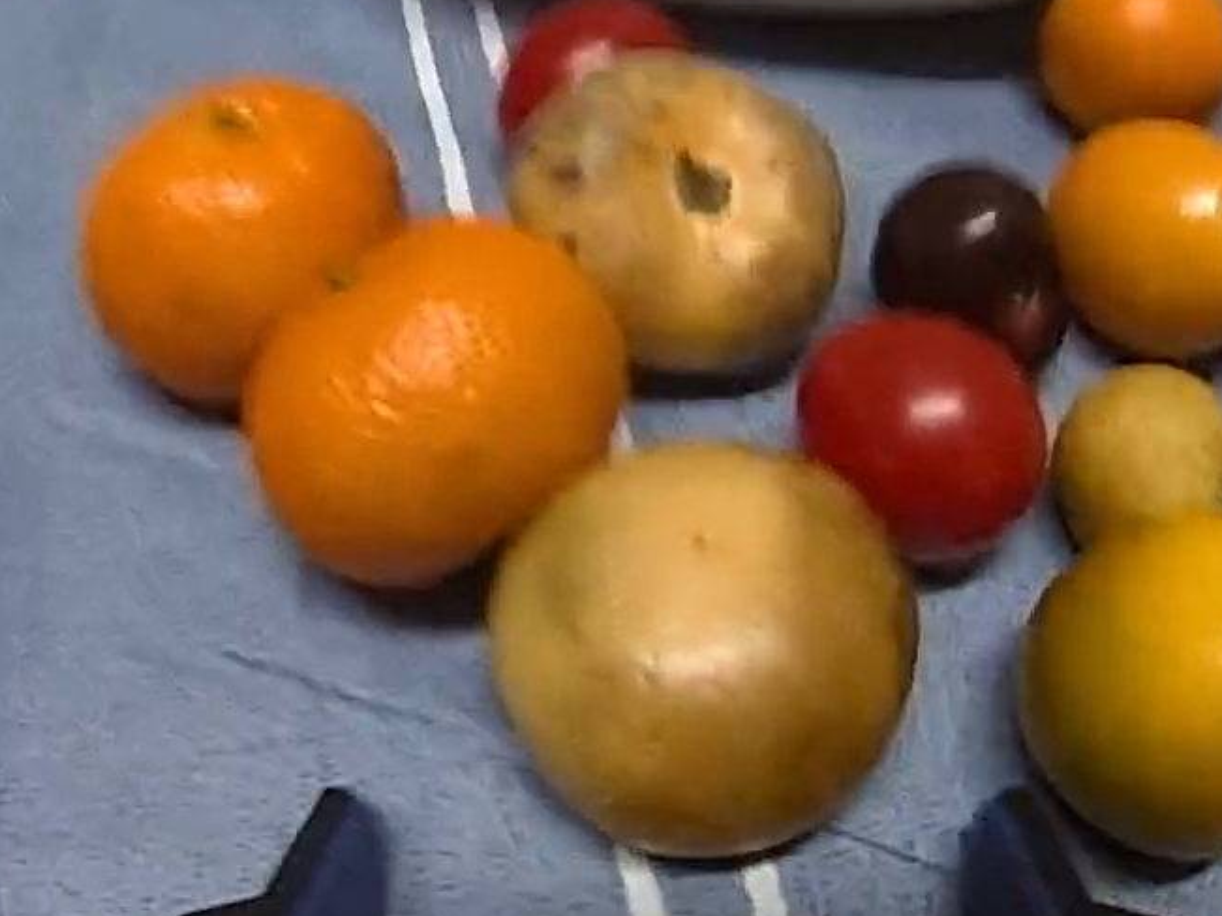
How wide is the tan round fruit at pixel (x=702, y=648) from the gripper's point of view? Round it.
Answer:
About 4 cm, judging by the image.
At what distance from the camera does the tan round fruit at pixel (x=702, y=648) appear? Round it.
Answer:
11 cm or so.
